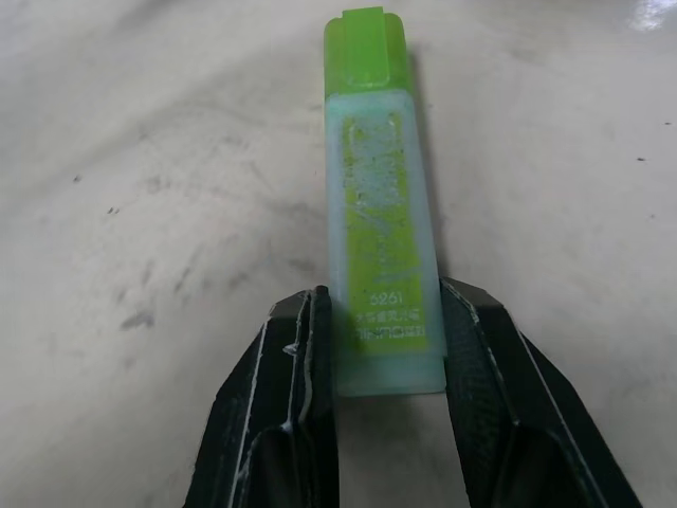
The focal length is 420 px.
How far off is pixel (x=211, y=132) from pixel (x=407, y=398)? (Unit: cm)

Around 9.6 cm, point to point.

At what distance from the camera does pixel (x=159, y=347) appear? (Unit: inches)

I'd say 4.0 in.

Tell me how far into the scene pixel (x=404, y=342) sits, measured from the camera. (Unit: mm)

Approximately 85 mm.

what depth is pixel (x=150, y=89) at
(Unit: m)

Estimated at 0.140 m.

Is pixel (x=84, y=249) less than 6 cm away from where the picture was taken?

no

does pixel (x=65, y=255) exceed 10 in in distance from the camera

no

